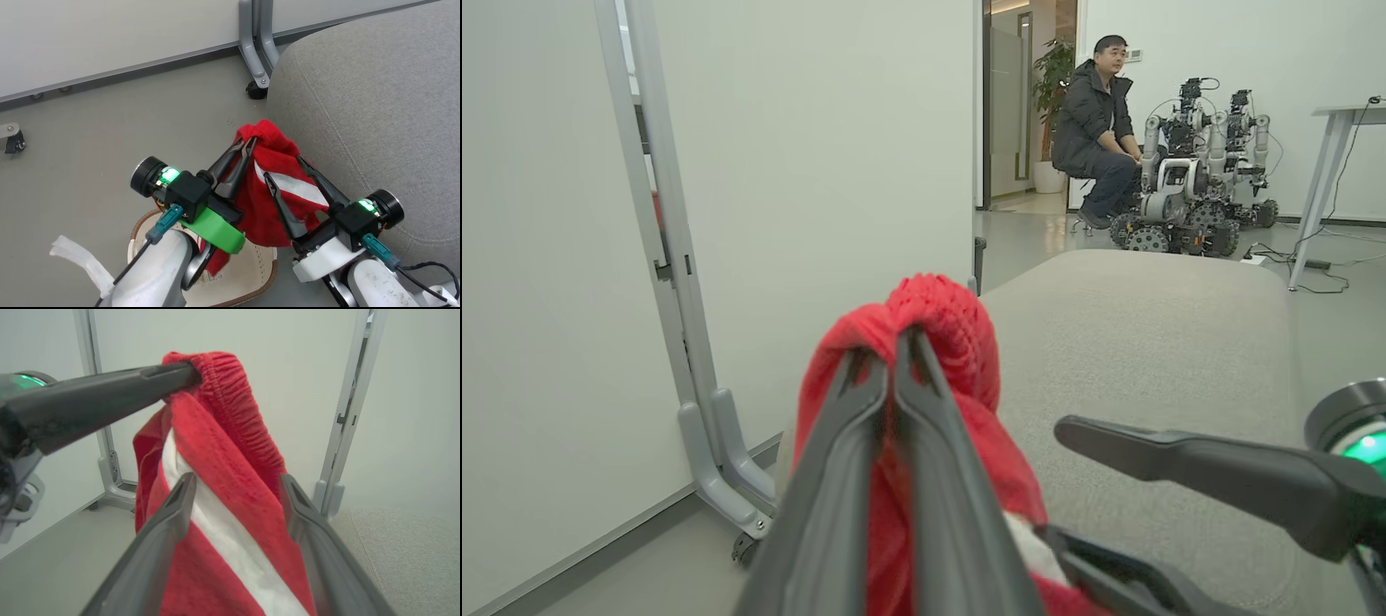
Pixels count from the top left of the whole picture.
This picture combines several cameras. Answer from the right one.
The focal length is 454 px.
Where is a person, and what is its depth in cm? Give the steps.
Position in the image: (1094, 126)
Endpoints: (1083, 63), (1107, 227)
Span in the image = √((1107 - 1083)² + (227 - 63)²) = 166 px
Physical span ≈ 106.4 cm
Distance = focal length × physical span / span in the image = 454 × 106.4 / 166 = 291.0 cm
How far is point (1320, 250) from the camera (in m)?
2.276
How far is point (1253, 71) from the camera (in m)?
2.711
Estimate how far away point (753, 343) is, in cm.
90.1
